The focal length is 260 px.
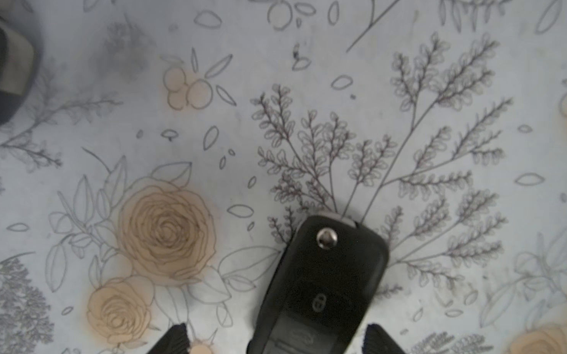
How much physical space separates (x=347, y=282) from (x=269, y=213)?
0.118 ft

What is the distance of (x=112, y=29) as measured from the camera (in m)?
0.09

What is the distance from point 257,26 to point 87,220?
93 mm

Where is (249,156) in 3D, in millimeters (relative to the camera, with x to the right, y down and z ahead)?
(-13, -7, 95)

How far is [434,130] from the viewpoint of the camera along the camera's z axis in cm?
9.5

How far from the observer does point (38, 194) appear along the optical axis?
0.316 feet

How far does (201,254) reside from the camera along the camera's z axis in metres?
0.10

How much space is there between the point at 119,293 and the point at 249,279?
0.06 m

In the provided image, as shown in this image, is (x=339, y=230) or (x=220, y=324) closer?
(x=339, y=230)

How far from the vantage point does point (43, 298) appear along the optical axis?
102 mm

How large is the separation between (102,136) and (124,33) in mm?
35

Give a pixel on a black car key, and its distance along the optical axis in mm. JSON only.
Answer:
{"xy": [321, 300], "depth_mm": 85}

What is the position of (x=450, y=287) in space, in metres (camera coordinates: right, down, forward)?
(0.066, 0.042, 0.103)

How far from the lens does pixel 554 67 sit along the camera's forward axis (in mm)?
93

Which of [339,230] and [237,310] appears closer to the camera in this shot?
[339,230]

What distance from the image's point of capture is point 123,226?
0.10m

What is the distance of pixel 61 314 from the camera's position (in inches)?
4.08
